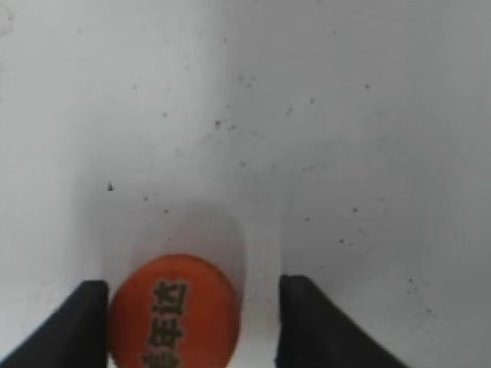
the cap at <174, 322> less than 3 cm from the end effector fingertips yes
